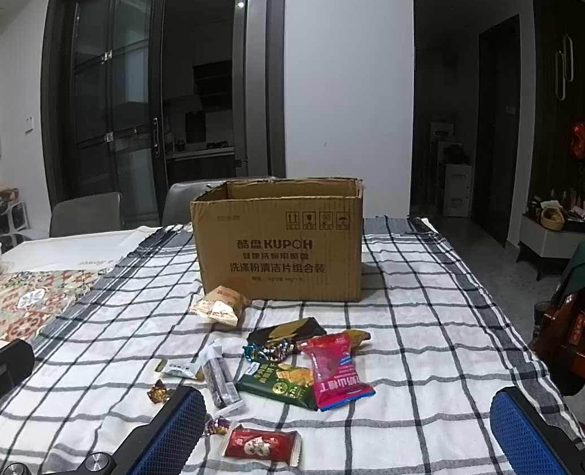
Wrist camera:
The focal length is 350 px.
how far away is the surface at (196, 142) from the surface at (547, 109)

143.2 in

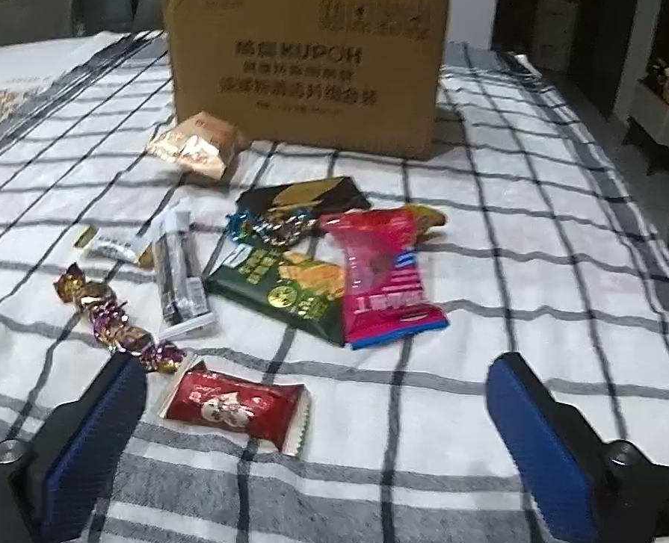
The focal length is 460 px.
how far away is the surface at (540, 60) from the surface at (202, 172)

140.4 in

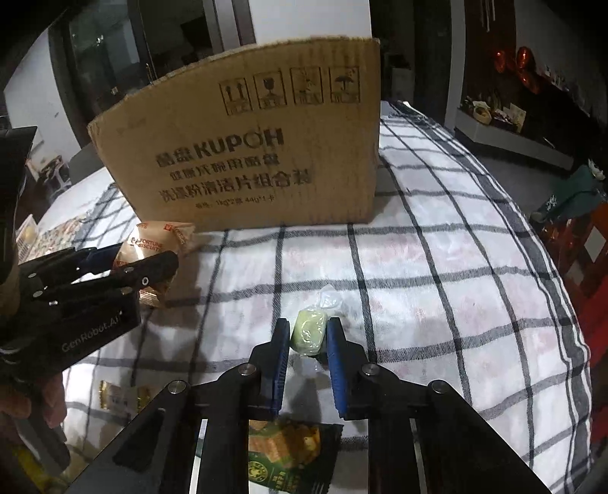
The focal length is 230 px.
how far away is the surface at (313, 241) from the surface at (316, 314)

3.5 in

